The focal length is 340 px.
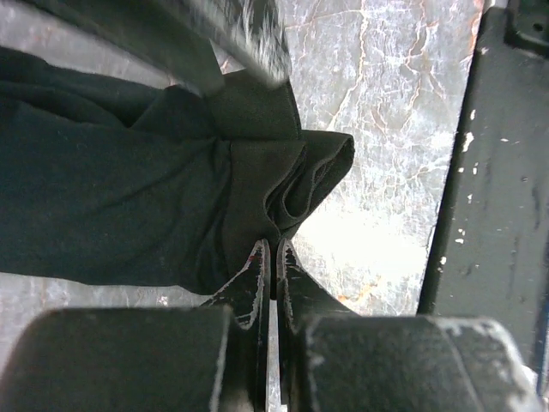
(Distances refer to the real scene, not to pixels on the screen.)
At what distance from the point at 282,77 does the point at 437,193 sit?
0.391ft

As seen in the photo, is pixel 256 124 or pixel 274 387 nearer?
pixel 274 387

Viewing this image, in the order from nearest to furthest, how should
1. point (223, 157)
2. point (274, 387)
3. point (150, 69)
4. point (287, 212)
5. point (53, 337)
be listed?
point (53, 337)
point (274, 387)
point (287, 212)
point (223, 157)
point (150, 69)

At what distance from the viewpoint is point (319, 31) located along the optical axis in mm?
204

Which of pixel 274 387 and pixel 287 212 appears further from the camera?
pixel 287 212

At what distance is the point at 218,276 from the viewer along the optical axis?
0.515 feet

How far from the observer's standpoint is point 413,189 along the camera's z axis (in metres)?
0.19

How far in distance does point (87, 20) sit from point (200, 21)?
0.115ft

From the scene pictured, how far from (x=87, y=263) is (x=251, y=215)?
7.9cm

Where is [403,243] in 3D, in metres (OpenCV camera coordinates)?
(0.067, 0.019, 0.180)

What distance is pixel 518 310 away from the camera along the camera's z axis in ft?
0.57

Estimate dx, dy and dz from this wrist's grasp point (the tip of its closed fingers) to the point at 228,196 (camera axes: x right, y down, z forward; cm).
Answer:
(-2.3, -2.4, 1.3)

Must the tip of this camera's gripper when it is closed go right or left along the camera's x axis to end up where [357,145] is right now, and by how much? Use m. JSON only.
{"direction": "right", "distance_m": 0.046}

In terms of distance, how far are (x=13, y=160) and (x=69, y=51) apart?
7.7 centimetres

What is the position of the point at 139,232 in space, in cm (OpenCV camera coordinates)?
(-6.4, 1.1, 15.4)

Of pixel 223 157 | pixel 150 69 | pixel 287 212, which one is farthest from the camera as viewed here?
pixel 150 69

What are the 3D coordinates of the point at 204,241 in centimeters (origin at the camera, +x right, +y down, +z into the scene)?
(-3.5, 1.6, 15.8)

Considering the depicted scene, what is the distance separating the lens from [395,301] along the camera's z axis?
17.3cm

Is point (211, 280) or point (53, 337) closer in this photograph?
point (53, 337)

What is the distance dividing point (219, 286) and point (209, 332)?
13.0cm

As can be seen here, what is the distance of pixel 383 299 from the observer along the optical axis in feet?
0.57

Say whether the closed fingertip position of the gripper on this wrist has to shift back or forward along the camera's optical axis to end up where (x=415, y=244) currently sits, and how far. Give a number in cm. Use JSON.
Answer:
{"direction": "forward", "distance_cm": 3.1}

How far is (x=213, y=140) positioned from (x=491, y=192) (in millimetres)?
156

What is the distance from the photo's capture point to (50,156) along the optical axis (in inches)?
6.09

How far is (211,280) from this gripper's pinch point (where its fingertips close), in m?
0.04

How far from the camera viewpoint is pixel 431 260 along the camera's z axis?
0.18m

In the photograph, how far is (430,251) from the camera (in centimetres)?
18.0
